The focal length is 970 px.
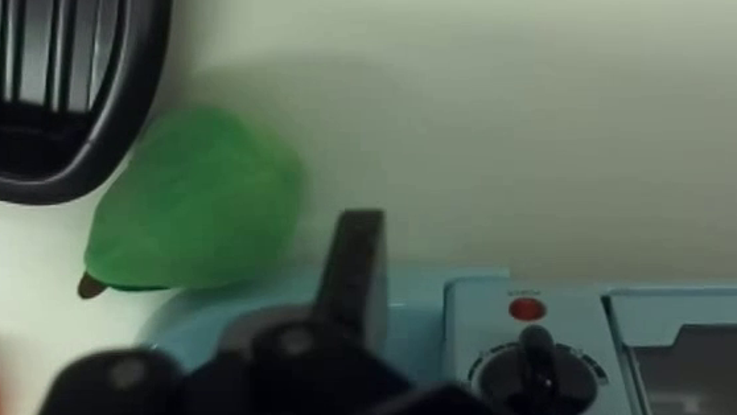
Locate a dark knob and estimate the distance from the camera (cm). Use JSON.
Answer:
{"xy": [536, 373], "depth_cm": 30.0}

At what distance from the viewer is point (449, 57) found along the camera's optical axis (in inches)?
13.86

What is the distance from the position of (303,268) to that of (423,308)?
2.38 inches

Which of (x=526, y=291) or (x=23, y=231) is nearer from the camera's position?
(x=526, y=291)

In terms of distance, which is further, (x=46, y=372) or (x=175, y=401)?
(x=46, y=372)

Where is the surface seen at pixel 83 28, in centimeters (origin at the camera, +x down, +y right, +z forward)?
(-6.5, -10.2, 35.5)

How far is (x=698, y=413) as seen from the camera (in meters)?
0.309

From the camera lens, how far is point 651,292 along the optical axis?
0.352 m

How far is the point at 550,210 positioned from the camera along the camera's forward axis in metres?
0.380

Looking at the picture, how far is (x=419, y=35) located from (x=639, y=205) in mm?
111

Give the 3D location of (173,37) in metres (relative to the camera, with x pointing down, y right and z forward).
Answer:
(-0.062, -0.071, 0.358)

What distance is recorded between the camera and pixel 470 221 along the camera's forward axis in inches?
15.13

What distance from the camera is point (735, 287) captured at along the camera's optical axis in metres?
0.353

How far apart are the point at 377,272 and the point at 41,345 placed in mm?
322

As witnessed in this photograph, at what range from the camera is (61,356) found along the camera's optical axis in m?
0.430

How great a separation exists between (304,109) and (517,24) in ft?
0.282

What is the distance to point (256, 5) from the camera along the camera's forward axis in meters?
0.349

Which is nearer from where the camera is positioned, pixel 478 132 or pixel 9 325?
pixel 478 132
